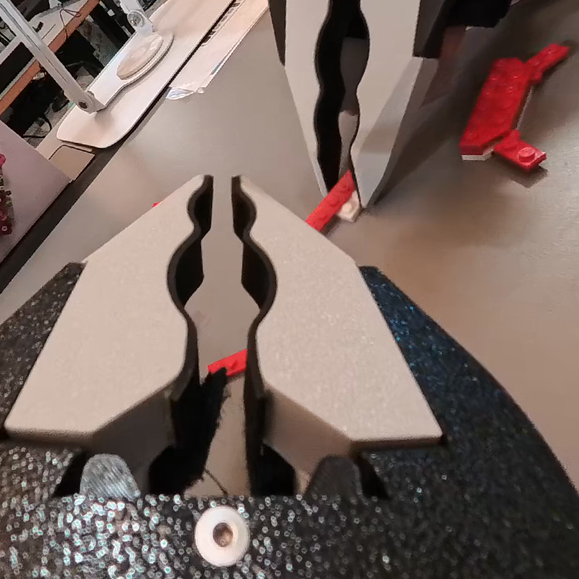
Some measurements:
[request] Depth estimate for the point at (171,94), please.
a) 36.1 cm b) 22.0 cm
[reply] a)
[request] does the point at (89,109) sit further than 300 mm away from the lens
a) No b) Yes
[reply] b)
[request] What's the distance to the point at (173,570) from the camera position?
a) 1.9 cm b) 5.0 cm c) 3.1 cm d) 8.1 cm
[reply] b)
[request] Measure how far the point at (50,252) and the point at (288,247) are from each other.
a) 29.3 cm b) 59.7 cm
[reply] a)
